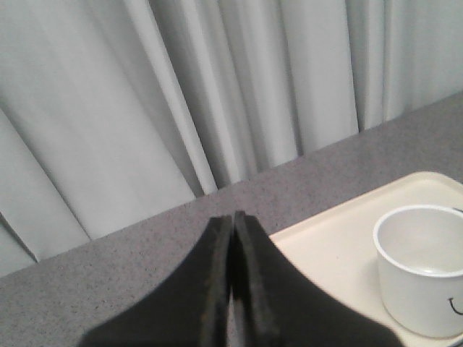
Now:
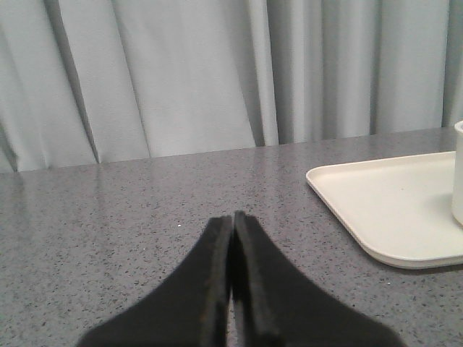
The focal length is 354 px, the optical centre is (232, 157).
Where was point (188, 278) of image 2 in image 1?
on the gripper
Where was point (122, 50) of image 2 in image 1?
[26, 151]
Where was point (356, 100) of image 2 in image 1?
[279, 130]
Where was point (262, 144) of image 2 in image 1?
[202, 194]
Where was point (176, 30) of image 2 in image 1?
[81, 114]
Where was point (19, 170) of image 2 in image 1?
out of view
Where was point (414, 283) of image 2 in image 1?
out of view
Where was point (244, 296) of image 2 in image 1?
on the gripper
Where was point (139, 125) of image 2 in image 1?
[69, 214]
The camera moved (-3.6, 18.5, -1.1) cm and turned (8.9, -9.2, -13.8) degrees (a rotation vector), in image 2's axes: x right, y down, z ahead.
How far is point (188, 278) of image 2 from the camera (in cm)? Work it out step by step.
In image 1: it moves with the camera, so can't triangulate
Estimated depth ≈ 7.5 cm
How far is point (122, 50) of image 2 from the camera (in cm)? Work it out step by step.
In image 1: (26, 151)
Lens distortion: small
With the camera's turn undone = (26, 151) rotated by (-8.9, 9.2, 13.8) degrees = (96, 165)
Shift in y = 165 − 50 = 115 px
Pixels from centre = 165 − 157 = 8 px
Depth = (focal length × move down − pixels from centre × move ahead) / shift = (354 × 18.5 − 8 × (-1.1)) / 115 = (6549 − (-8.8)) / 115 = 6557.8 / 115 = 57.0 cm
